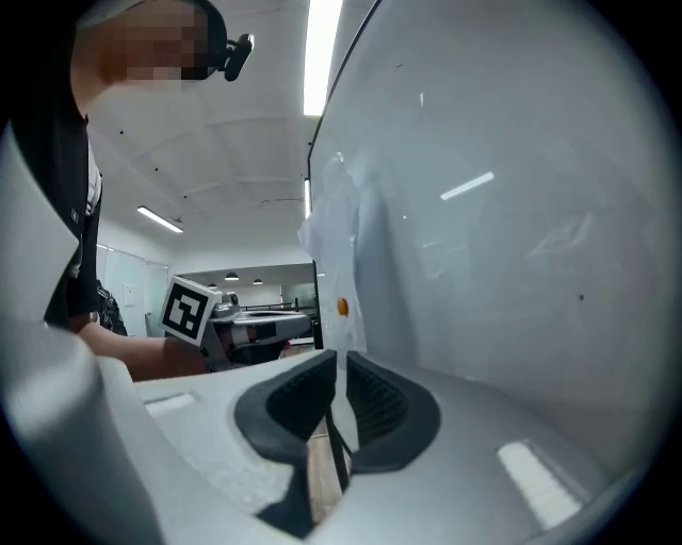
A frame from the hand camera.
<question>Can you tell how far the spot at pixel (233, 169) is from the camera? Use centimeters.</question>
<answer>about 265.8 cm</answer>
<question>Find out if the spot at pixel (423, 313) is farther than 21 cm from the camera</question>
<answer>no</answer>
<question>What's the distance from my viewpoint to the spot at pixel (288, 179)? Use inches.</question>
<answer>about 129.1 in</answer>
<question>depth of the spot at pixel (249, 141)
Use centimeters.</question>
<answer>about 213.2 cm</answer>
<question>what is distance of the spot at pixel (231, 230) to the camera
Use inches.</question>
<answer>about 172.9 in</answer>
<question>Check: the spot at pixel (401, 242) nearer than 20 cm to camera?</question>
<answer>yes</answer>
